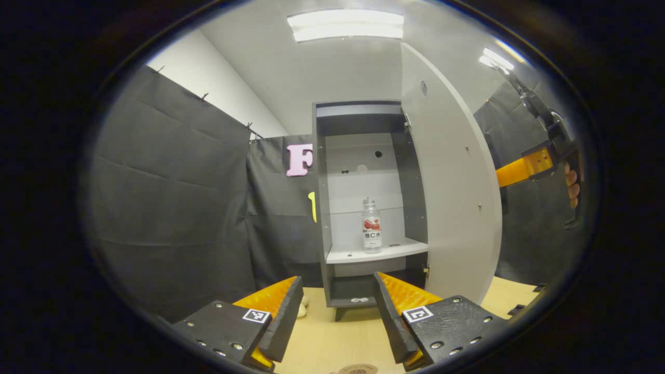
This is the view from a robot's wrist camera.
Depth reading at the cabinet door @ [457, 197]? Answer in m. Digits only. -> 0.317
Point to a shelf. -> [376, 253]
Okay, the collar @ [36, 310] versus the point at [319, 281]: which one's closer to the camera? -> collar not visible
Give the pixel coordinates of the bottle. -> [371, 232]
